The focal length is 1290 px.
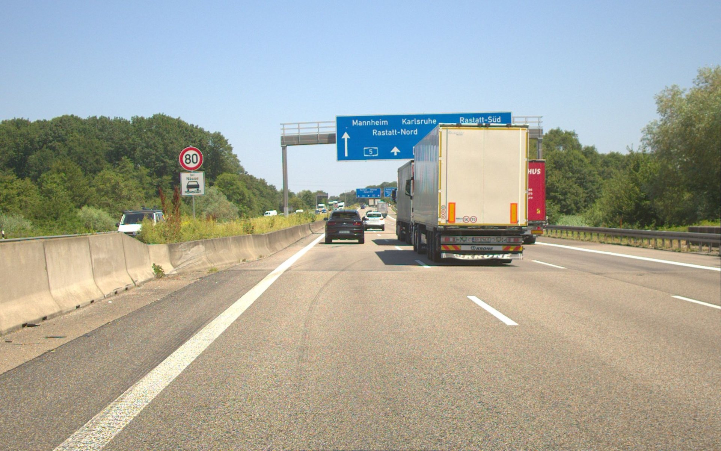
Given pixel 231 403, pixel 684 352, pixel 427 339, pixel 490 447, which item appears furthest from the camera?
pixel 427 339

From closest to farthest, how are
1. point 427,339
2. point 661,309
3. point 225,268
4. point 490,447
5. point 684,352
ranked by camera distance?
1. point 490,447
2. point 684,352
3. point 427,339
4. point 661,309
5. point 225,268

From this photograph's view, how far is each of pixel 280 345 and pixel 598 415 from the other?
581cm

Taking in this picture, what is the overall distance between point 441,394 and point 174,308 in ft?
34.1

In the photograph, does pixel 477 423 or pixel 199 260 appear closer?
pixel 477 423

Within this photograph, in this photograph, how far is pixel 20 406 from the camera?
1026cm

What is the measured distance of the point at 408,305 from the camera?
840 inches

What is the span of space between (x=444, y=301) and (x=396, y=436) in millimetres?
13467

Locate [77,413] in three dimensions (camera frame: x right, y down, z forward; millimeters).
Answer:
(-2151, 1469, 9877)

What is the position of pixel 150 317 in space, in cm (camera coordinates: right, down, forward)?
(-301, 139, 1867)

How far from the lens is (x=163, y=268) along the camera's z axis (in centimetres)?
2998

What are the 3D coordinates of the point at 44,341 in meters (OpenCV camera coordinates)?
(-3.78, 1.45, 15.52)

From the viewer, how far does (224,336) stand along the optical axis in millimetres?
16035

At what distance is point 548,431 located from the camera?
912 cm

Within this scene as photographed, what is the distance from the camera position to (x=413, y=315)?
1920 cm

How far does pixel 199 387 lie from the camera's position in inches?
444

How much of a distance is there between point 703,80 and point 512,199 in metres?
35.4

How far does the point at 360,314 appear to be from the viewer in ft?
64.3

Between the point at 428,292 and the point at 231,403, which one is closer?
the point at 231,403

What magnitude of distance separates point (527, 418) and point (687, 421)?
117cm

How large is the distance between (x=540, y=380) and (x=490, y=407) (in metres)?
1.78

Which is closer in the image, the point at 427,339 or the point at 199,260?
the point at 427,339

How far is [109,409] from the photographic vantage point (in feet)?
33.2
